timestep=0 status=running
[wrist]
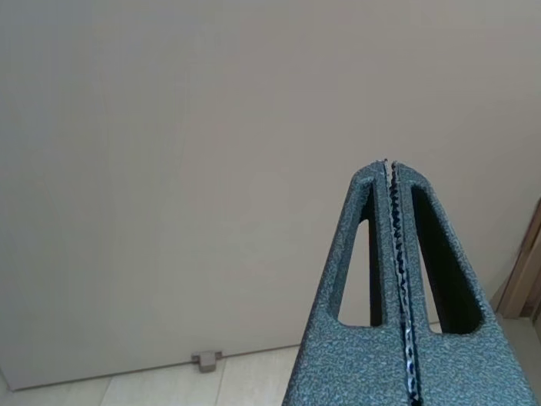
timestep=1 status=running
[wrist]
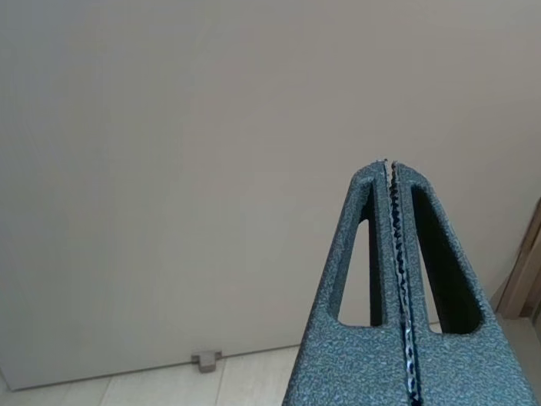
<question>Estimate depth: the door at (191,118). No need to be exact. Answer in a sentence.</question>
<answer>It's 63 centimeters away.</answer>
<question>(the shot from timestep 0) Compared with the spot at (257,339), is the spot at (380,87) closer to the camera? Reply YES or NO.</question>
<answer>YES</answer>
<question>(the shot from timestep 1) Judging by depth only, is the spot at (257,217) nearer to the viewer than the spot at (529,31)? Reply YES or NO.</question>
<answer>NO</answer>
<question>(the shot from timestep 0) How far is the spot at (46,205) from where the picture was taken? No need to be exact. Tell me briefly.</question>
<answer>Approximately 68 centimeters.</answer>
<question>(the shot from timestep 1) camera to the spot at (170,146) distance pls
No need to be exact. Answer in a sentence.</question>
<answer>I'd say 65 centimeters.</answer>
